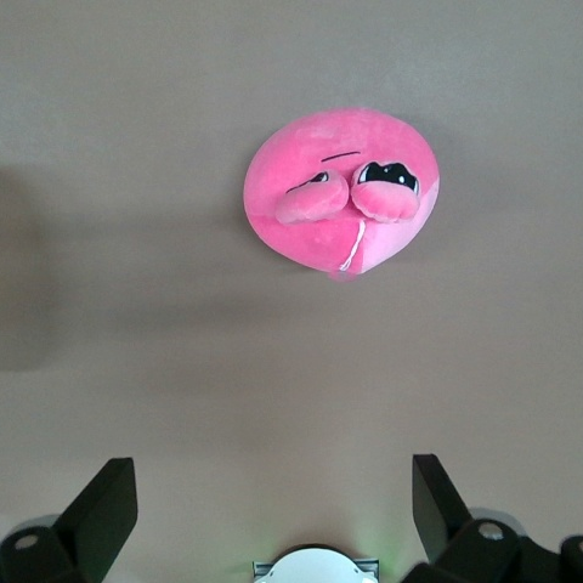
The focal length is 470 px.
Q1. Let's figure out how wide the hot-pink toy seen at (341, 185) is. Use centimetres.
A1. Somewhere near 16.6 centimetres.

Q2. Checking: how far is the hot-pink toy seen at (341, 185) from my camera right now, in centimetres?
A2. The hot-pink toy seen at (341, 185) sits about 35.7 centimetres away.

